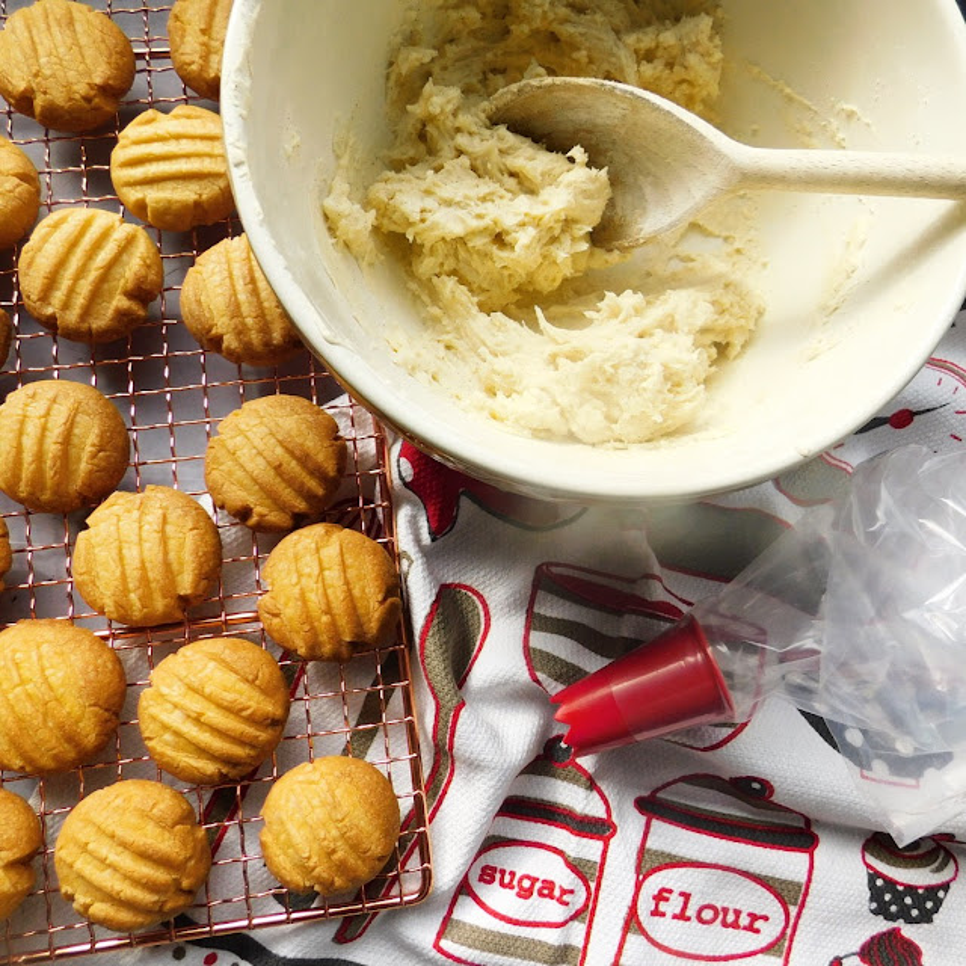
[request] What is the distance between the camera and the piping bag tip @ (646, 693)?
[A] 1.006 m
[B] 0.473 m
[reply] [B] 0.473 m
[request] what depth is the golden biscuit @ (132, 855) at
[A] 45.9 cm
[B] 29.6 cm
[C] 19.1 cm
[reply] [A] 45.9 cm
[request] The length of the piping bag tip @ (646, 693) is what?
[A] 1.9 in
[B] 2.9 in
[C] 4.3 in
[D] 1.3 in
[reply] [A] 1.9 in
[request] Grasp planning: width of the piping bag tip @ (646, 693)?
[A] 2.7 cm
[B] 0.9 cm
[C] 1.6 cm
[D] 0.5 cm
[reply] [A] 2.7 cm
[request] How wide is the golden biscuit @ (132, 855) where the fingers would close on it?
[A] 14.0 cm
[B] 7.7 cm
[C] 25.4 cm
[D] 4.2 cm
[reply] [D] 4.2 cm
